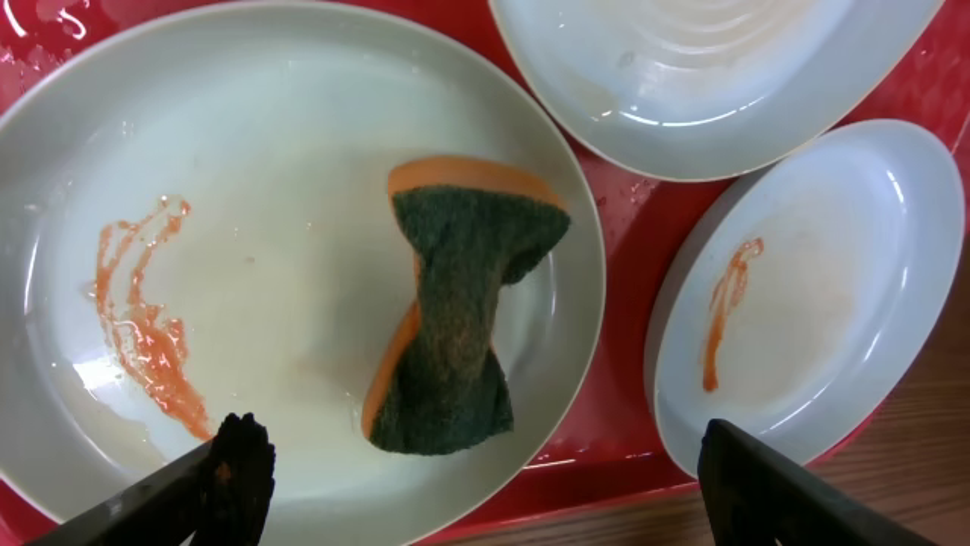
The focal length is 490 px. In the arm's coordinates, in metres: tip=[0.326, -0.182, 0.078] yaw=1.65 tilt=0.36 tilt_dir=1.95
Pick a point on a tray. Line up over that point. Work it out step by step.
Tray: pixel (600, 467)
Spot straight below the gripper: (417, 325)
Gap right in the picture ≈ 0.094 m
Gap up in the picture ≈ -0.106 m
Picture right, in the arm's axes = (cos(yaw), sin(yaw)) = (cos(1.65), sin(1.65)) = (-0.079, 0.997)
Picture up, in the arm's axes = (-sin(yaw), cos(yaw)) = (-0.997, -0.079)
Move = gap right × picture right + gap up × picture up = 0.094 × (-0.079, 0.997) + (-0.106) × (-0.997, -0.079) = (0.098, 0.102) m
New position = tip + move = (0.326, -0.182) + (0.098, 0.102) = (0.424, -0.080) m
Length of the move = √(0.098² + 0.102²) = 0.141 m
Lined up before the move (within 0.02 m)? 0.141 ≥ 0.02, so no
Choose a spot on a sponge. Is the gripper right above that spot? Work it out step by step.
Sponge: pixel (479, 213)
Spot straight below the gripper: (417, 325)
Gap right in the picture ≈ 0.018 m
Gap up in the picture ≈ 0.034 m
Picture right, in the arm's axes = (cos(yaw), sin(yaw)) = (cos(1.65), sin(1.65)) = (-0.079, 0.997)
Picture up, in the arm's axes = (-sin(yaw), cos(yaw)) = (-0.997, -0.079)
Move = gap right × picture right + gap up × picture up = 0.018 × (-0.079, 0.997) + 0.034 × (-0.997, -0.079) = (-0.035, 0.015) m
New position = tip + move = (0.326, -0.182) + (-0.035, 0.015) = (0.291, -0.167) m
Length of the move = √((-0.035)² + 0.015²) = 0.038 m
Lined up (within 0.02 m)? 0.038 ≥ 0.02, so no
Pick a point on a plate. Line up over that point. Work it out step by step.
Plate: pixel (807, 282)
Spot straight below the gripper: (417, 325)
Gap right in the picture ≈ 0.201 m
Gap up in the picture ≈ -0.020 m (measured parallel to the ground, though from here the point appears above the landing spot)
Picture right, in the arm's axes = (cos(yaw), sin(yaw)) = (cos(1.65), sin(1.65)) = (-0.079, 0.997)
Picture up, in the arm's axes = (-sin(yaw), cos(yaw)) = (-0.997, -0.079)
Move = gap right × picture right + gap up × picture up = 0.201 × (-0.079, 0.997) + (-0.020) × (-0.997, -0.079) = (0.004, 0.202) m
New position = tip + move = (0.326, -0.182) + (0.004, 0.202) = (0.330, 0.020) m
Length of the move = √(0.004² + 0.202²) = 0.202 m
Lined up before the move (within 0.02 m)? 0.202 ≥ 0.02, so no
